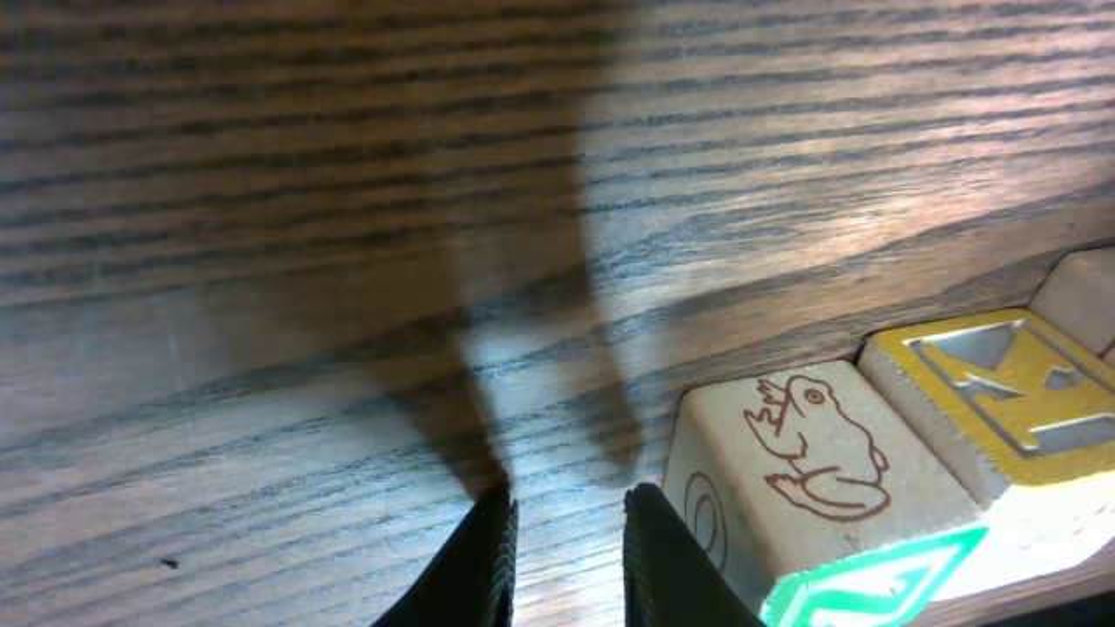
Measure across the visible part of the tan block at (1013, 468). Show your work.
Actual size ≈ 4.1 cm
Edge pixels: (972, 316), (1042, 573)
Apparent size = √((1042 − 972)² + (573 − 316)²) = 266 px
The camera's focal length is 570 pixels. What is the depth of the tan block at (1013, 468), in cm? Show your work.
Distance from the camera = focal length × actual size / apparent size = 570 × 4.1 / 266 = 8.8 cm
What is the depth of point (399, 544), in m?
0.098
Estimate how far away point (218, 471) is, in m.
0.078
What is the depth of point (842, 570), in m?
0.069
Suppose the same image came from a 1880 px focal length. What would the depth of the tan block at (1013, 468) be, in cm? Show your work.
Distance from the camera = focal length × actual size / apparent size = 1880 × 4.1 / 266 = 29.0 cm
